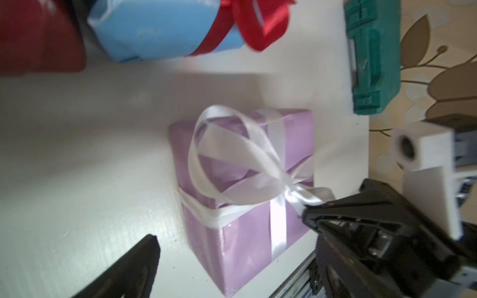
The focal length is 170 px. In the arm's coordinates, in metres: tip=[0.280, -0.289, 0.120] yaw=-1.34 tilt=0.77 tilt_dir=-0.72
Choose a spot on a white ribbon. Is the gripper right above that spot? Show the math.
White ribbon: pixel (256, 152)
Spot straight below the gripper: (209, 220)
Gap right in the picture ≈ 0.031 m
Gap up in the picture ≈ 0.046 m
Picture right, in the arm's axes = (cos(yaw), sin(yaw)) = (cos(-1.34), sin(-1.34)) = (0.229, -0.973)
Picture up, in the arm's axes = (-sin(yaw), cos(yaw)) = (0.973, 0.229)
Move = gap right × picture right + gap up × picture up = 0.031 × (0.229, -0.973) + 0.046 × (0.973, 0.229) = (0.052, -0.020) m
Goal = tip + move = (0.280, -0.289) + (0.052, -0.020) = (0.332, -0.309) m
Distance to move = √(0.052² + (-0.020)²) = 0.056 m
Lined up (within 0.02 m)? 0.056 ≥ 0.02, so no
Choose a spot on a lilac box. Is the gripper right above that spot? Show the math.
Lilac box: pixel (232, 250)
Spot straight below the gripper: (209, 220)
Gap right in the picture ≈ 0.017 m
Gap up in the picture ≈ -0.027 m
Picture right, in the arm's axes = (cos(yaw), sin(yaw)) = (cos(-1.34), sin(-1.34)) = (0.229, -0.973)
Picture up, in the arm's axes = (-sin(yaw), cos(yaw)) = (0.973, 0.229)
Move = gap right × picture right + gap up × picture up = 0.017 × (0.229, -0.973) + (-0.027) × (0.973, 0.229) = (-0.022, -0.023) m
Goal = tip + move = (0.280, -0.289) + (-0.022, -0.023) = (0.258, -0.312) m
Distance to move = √((-0.022)² + (-0.023)²) = 0.032 m
Lined up (within 0.02 m)? 0.032 ≥ 0.02, so no
